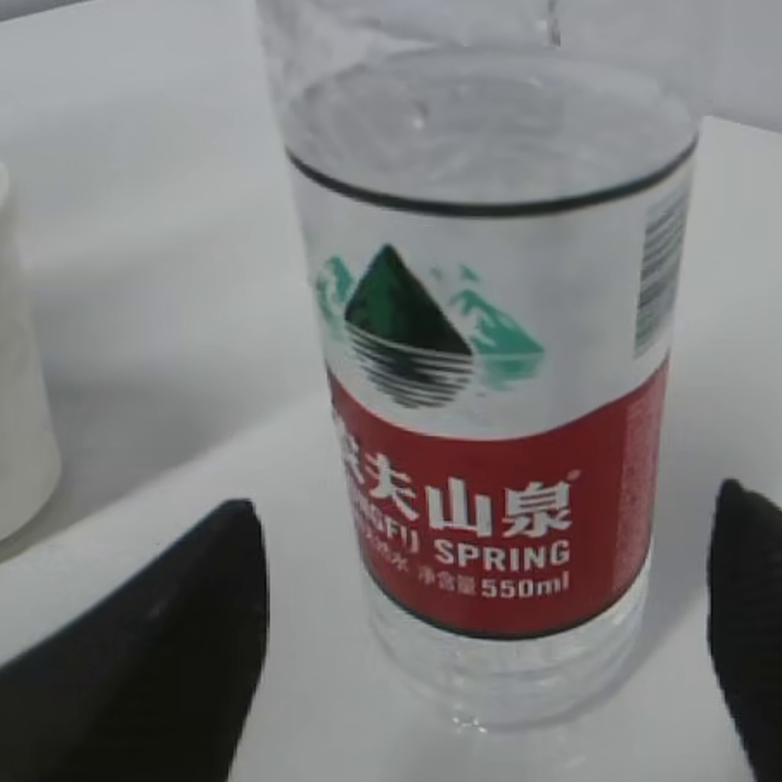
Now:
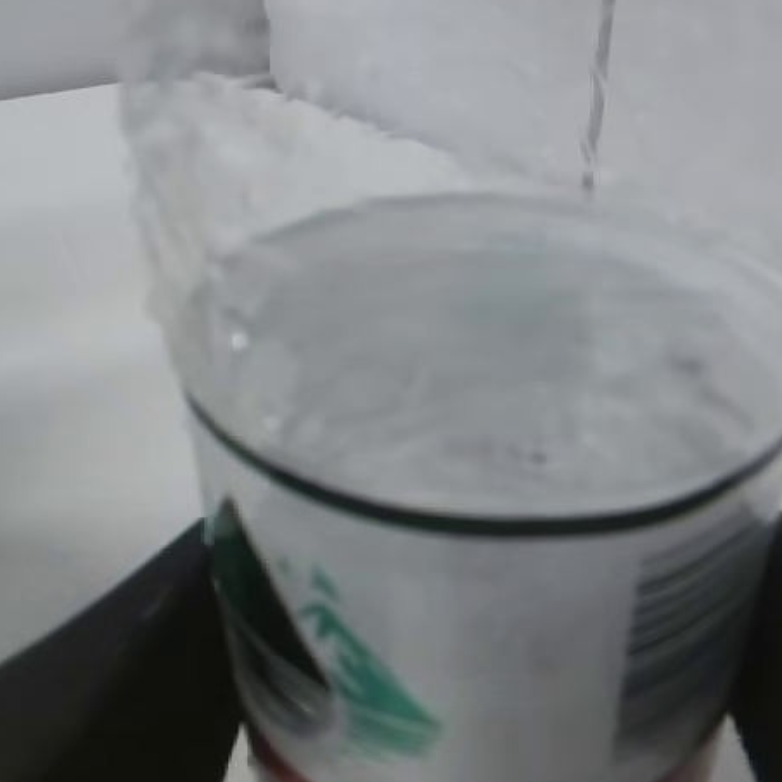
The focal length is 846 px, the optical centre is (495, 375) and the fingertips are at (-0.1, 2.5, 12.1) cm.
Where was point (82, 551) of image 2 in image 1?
[206, 380]
